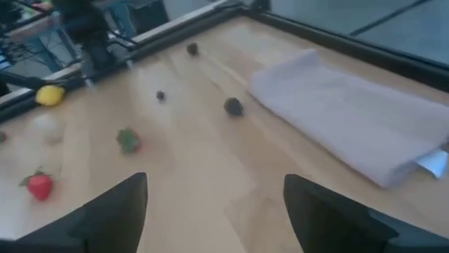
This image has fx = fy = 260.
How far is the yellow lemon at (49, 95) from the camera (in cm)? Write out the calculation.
Actual size ≈ 4.7 cm
Edges: (48, 105), (52, 85)
Size in the image = sqrt((52 - 48)^2 + (105 - 85)^2) = 20 px
Distance from the camera = focal length * actual size / size in the image = 260 * 4.7 / 20 = 61.1 cm
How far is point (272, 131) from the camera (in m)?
0.34
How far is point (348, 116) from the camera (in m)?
0.31
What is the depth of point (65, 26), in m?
0.55
